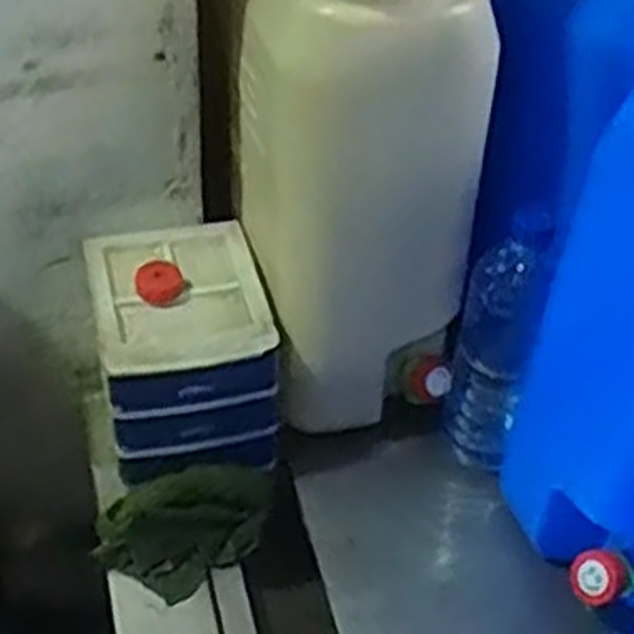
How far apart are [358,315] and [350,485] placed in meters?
0.16

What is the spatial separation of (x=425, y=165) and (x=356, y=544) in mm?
313

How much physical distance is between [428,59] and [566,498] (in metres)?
0.33

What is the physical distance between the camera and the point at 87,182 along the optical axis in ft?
2.94

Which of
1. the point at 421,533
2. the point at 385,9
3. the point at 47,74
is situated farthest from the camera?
the point at 421,533

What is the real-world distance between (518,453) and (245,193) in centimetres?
29.6

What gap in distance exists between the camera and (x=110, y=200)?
91.3cm

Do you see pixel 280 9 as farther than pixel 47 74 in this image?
No

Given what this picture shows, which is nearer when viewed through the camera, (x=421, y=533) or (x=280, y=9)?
(x=280, y=9)

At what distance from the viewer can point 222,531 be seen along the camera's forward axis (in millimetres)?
856

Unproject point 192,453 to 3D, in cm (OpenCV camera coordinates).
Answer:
(-10.3, 11.2, 88.1)

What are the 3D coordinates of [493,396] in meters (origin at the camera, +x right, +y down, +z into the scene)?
(0.144, 0.065, 0.884)

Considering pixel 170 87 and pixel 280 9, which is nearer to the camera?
pixel 280 9

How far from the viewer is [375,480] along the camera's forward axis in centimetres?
92.9

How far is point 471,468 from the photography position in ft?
3.14

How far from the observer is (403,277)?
83.5cm

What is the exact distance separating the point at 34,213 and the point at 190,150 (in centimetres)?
14.4

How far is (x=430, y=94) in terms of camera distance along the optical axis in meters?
0.74

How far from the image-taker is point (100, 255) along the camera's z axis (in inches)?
35.58

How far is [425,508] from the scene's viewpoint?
919 mm

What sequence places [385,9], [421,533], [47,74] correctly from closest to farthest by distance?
[385,9] < [47,74] < [421,533]

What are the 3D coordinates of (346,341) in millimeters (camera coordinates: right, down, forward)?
(24, 20, 860)

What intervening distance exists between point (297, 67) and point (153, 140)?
187mm
